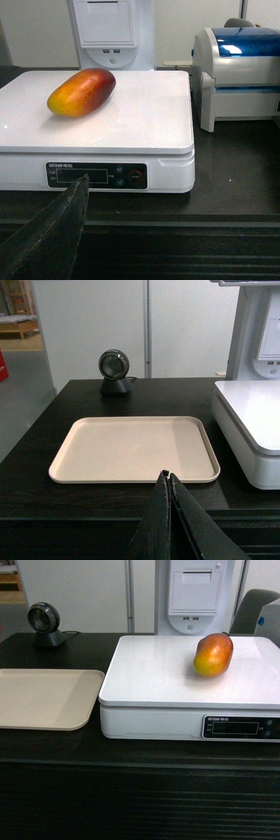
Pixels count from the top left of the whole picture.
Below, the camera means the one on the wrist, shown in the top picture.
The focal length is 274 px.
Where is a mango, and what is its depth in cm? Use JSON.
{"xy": [82, 91], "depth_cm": 38.6}
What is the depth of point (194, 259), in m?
0.404
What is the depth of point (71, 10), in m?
0.582
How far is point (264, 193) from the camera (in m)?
0.398
